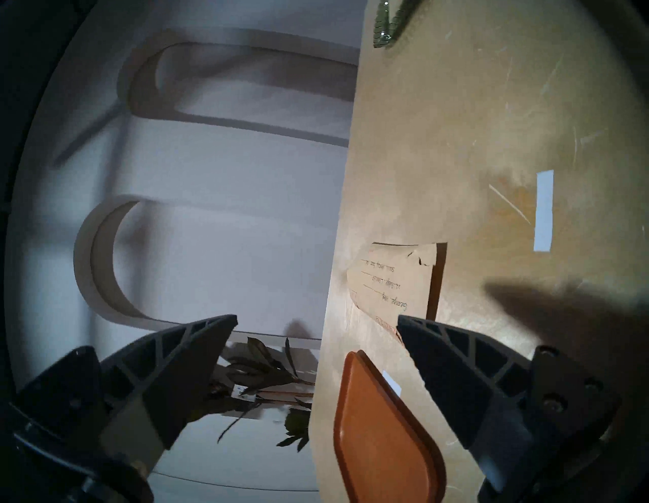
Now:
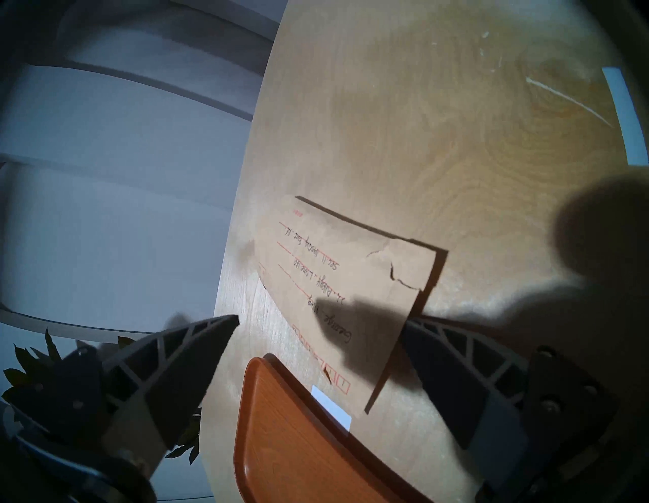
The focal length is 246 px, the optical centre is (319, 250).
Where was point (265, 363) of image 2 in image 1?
[356, 355]
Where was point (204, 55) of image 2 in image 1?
[299, 94]
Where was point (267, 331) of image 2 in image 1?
[359, 334]
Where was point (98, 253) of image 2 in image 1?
[232, 271]
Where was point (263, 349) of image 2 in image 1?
[357, 347]
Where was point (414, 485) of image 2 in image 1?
[426, 431]
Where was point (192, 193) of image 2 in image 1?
[303, 218]
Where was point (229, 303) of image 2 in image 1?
[335, 316]
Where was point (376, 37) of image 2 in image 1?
[417, 125]
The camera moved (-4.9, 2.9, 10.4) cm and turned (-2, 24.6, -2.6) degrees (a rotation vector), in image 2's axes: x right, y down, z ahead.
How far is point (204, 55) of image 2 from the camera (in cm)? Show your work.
Match in image 1: (299, 94)
Lens distortion: too large to triangulate
Depth by eye ≈ 135.2 cm
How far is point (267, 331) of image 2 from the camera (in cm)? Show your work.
Match in image 1: (359, 334)
Lens distortion: small
Corrected for the turn = (359, 334) rotated by (2, -24.6, 2.6) degrees = (248, 326)
Shift in x = 248 - 267 = -19 px
Pixels from centre = 248 - 319 = -71 px
Depth = (focal length · move right - pixels from centre · move ahead) / shift = (246 · (-4.9) - (-71) · 10.4) / (-19) = (-1205.4 - (-738.4)) / (-19) = -467 / (-19) = 24.6 cm
